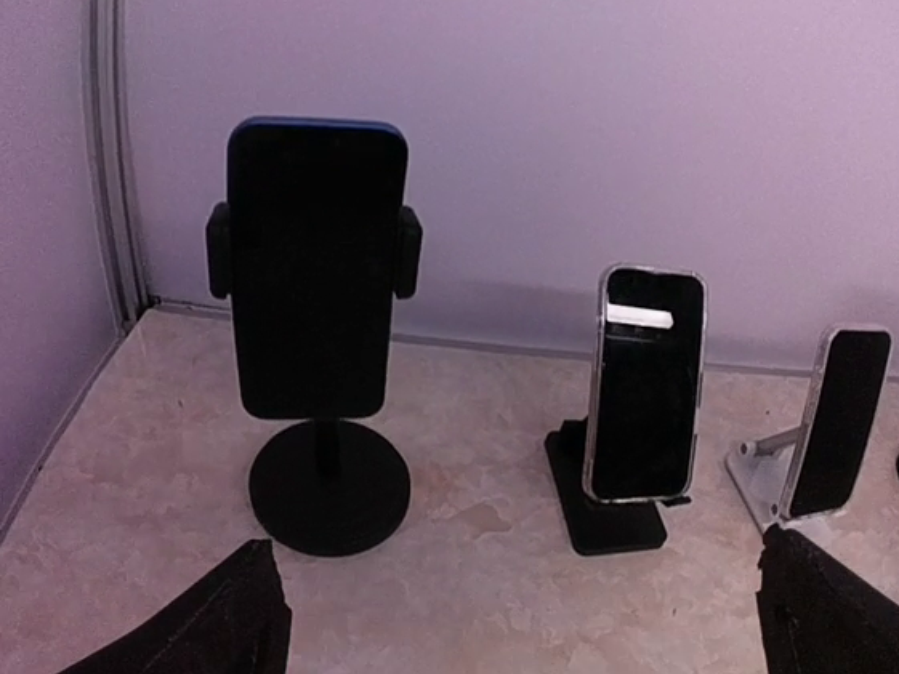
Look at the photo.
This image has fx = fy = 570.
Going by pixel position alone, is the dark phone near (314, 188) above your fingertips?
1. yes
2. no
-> 1
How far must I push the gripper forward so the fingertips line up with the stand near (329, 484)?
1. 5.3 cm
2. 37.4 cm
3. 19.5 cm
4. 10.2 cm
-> 3
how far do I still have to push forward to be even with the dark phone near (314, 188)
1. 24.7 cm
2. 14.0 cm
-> 2
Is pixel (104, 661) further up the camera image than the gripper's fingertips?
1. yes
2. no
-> 2
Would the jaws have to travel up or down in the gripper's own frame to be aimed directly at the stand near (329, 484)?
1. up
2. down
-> 2
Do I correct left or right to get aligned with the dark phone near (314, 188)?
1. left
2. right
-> 1
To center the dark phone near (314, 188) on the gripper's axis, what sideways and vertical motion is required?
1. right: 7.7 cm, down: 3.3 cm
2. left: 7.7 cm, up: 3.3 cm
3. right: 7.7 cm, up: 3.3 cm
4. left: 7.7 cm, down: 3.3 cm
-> 2
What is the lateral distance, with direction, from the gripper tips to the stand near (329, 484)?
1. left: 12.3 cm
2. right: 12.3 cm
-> 1
